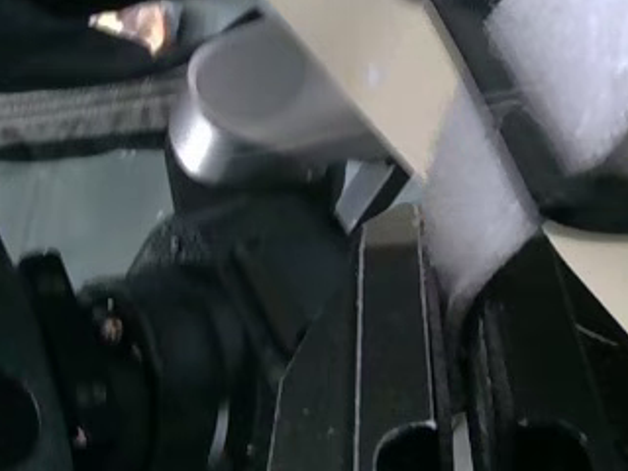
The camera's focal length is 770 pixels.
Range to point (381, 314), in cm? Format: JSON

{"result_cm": 7.1}

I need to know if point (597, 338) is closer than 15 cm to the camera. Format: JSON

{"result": true}

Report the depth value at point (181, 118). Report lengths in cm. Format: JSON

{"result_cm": 37.9}

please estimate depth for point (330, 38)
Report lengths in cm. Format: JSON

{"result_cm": 17.7}

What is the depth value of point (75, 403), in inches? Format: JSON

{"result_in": 9.5}

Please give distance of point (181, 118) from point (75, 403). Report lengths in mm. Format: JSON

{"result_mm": 175}

